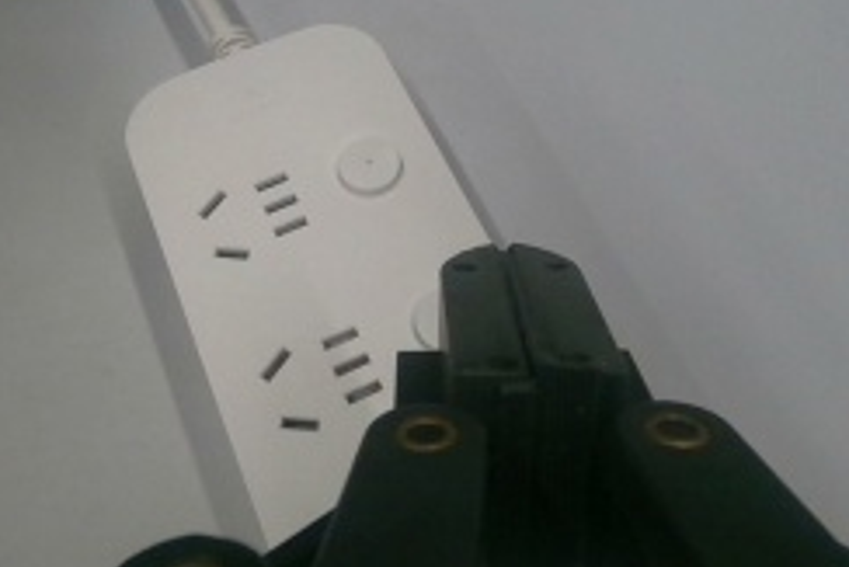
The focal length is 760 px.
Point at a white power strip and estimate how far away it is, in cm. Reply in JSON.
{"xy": [311, 210], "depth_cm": 17.2}
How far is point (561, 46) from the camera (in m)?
0.230
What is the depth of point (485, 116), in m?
0.220
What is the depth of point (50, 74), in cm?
23.0
